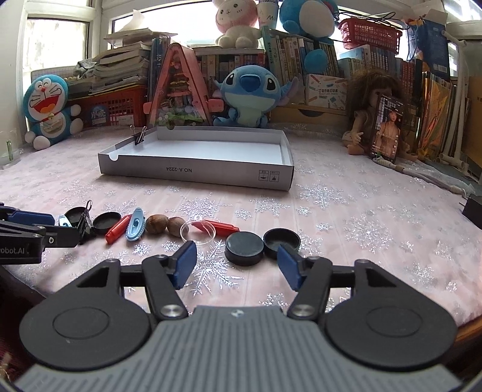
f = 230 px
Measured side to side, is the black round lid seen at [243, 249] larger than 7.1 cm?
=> no
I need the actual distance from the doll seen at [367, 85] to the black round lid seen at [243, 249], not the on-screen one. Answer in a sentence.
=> I'd say 50.8 cm.
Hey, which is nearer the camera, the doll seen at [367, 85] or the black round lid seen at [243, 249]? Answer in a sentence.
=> The closer one is the black round lid.
